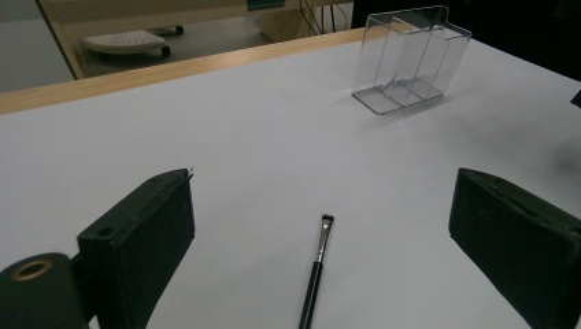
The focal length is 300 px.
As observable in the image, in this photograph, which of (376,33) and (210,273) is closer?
(210,273)

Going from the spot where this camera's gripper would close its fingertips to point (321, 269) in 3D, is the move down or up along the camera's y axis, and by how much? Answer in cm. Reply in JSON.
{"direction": "down", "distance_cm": 6.9}

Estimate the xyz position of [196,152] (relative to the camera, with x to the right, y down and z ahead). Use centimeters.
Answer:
(-9.6, -1.2, 30.3)

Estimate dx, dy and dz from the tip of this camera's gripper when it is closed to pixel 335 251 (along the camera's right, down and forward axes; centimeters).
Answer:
(2.4, 6.0, 11.6)

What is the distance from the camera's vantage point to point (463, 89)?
43.3 centimetres

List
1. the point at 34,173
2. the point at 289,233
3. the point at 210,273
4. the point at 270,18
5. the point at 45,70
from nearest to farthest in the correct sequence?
1. the point at 210,273
2. the point at 289,233
3. the point at 34,173
4. the point at 45,70
5. the point at 270,18

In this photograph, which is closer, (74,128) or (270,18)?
(74,128)

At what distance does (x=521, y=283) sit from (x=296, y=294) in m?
0.156

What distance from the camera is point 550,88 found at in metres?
0.450

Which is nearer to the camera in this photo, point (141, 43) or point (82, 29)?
point (82, 29)

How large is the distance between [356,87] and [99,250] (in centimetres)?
36.8

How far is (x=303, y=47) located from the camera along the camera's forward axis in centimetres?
55.2

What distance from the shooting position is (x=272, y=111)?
0.363 m

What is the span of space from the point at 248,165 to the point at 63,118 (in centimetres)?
22.2

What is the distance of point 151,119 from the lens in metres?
0.337

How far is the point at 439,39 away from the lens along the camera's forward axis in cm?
33.0

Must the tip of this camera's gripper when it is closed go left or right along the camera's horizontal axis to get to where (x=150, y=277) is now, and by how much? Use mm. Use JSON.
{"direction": "left", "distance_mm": 43}

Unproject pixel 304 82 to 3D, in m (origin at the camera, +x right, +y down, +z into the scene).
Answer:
(0.020, -0.115, 0.421)

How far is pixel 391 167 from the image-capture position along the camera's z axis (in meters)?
0.302

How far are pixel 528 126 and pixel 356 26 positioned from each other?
4.262 feet

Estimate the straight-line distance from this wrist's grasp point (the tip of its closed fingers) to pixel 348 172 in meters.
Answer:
0.187

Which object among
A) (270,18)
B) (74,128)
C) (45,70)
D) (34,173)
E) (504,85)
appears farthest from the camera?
(270,18)

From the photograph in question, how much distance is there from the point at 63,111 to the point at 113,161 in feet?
0.387

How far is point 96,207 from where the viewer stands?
0.246m

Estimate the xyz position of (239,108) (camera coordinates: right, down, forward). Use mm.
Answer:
(-63, -68, 364)

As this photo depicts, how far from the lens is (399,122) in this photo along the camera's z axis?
362mm

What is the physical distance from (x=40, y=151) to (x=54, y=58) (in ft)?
3.816
